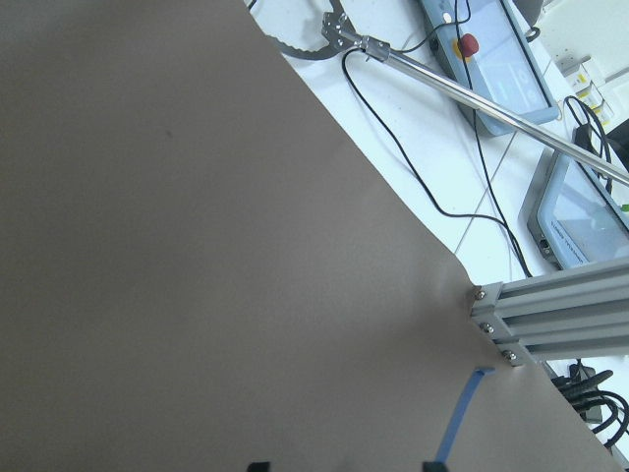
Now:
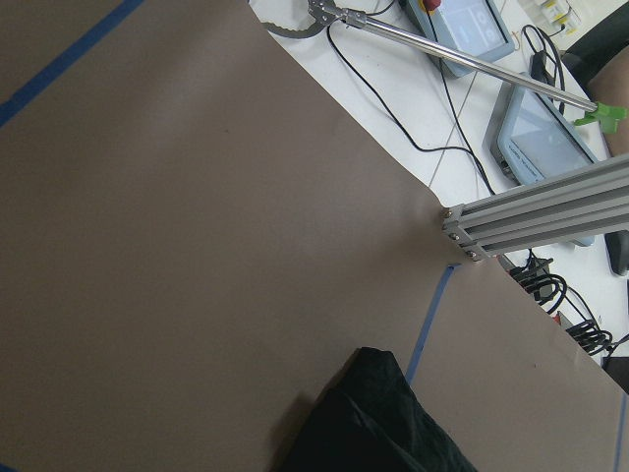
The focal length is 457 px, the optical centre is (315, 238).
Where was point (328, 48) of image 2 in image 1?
[342, 80]
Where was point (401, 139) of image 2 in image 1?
[421, 196]
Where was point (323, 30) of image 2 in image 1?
[337, 58]
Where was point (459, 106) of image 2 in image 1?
[493, 169]
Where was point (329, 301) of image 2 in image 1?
[290, 411]
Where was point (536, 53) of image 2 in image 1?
[580, 126]
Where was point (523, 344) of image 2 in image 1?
out of view
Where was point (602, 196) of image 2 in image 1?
out of view
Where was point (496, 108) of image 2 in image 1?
[535, 179]
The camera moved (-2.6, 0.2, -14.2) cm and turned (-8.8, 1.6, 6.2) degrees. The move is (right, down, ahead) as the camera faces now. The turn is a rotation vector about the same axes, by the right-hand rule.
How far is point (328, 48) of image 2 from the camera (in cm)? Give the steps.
In image 1: (342, 80)
Lens distortion: small
Corrected for the turn = (342, 80) rotated by (8.8, -1.6, -6.2) degrees = (308, -5)
Disparity in y = -5 - 48 = -53 px
Pixels from centre = -5 - 238 = -243 px
Depth = (focal length * move down - pixels from centre * move ahead) / disparity = (457 * 0.2 - (-243) * (-14.2)) / (-53) = (91.4 - 3450.6) / (-53) = -3359.2 / (-53) = 63.4 cm
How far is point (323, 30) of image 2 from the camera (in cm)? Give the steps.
In image 1: (337, 58)
Lens distortion: small
Corrected for the turn = (337, 58) rotated by (8.8, -1.6, -6.2) degrees = (300, -30)
Disparity in y = -30 - 30 = -60 px
Pixels from centre = -30 - 238 = -268 px
Depth = (focal length * move down - pixels from centre * move ahead) / disparity = (457 * 0.2 - (-268) * (-14.2)) / (-60) = (91.4 - 3805.6) / (-60) = -3714.2 / (-60) = 61.9 cm
